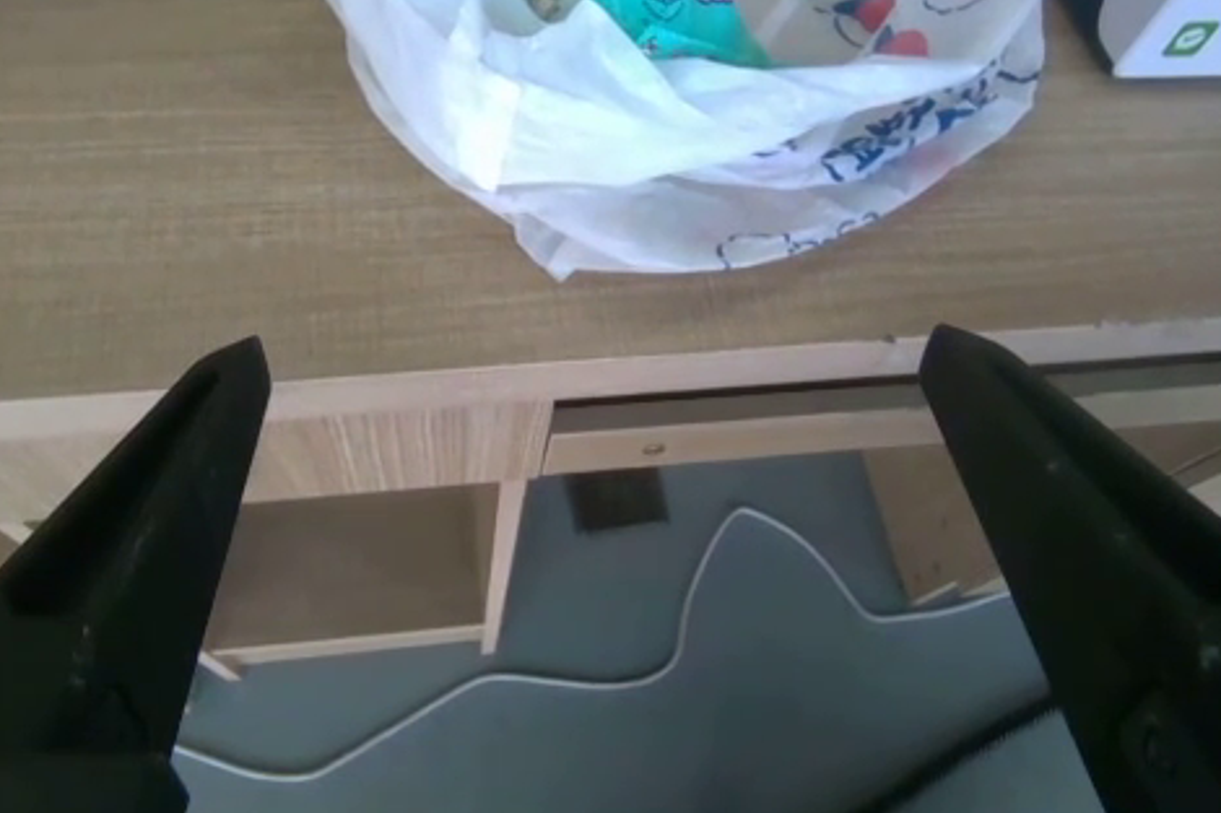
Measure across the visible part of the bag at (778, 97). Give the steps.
True size ≈ 27.1 cm
Edge pixels: (367, 97), (1032, 97)
Apparent size = 1032 - 367 = 665 px
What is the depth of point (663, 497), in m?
1.02
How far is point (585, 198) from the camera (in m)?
0.30
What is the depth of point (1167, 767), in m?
0.08
